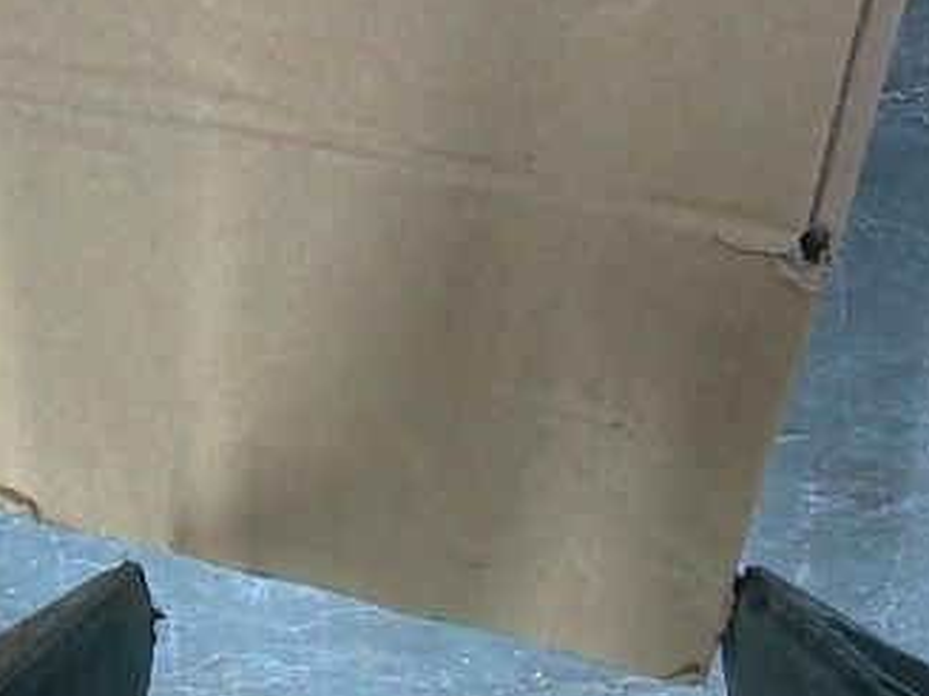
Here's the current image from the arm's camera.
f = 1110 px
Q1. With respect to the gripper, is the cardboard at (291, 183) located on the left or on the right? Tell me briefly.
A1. Hmm, left.

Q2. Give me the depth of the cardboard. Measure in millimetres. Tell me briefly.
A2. 130 mm from the camera.

